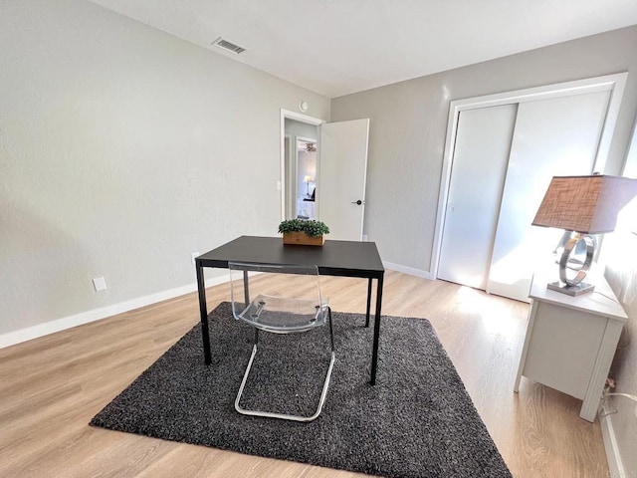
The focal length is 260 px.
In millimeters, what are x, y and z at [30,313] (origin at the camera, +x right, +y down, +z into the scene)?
(-2061, 530, 1851)

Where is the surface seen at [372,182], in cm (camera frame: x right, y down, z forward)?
(75, -78, 358)

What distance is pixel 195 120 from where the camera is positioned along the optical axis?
2479 millimetres

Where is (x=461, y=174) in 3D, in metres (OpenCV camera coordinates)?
(1.61, -0.72, 2.92)

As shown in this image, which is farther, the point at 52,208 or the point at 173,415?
the point at 52,208

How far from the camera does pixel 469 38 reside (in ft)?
7.04

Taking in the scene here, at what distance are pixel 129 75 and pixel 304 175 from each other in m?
5.98

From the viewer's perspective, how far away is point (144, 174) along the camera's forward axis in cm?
224

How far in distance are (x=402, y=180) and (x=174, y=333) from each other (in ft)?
9.62

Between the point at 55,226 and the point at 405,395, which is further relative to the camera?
the point at 55,226

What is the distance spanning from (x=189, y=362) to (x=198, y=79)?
246 cm

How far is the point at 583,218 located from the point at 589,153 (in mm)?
1482

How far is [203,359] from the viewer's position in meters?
1.70

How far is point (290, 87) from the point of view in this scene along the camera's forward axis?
127 inches

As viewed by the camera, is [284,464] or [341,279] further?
[341,279]

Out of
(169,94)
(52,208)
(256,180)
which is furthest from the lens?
(256,180)

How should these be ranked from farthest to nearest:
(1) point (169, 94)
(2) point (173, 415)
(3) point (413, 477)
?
(1) point (169, 94) > (2) point (173, 415) > (3) point (413, 477)

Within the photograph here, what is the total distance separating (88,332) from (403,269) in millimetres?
3272

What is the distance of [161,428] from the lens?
1215 mm

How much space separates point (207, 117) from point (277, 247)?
1740 mm

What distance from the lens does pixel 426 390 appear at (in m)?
1.48

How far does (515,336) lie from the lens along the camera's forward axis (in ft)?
6.85

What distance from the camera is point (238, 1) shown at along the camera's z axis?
5.83ft
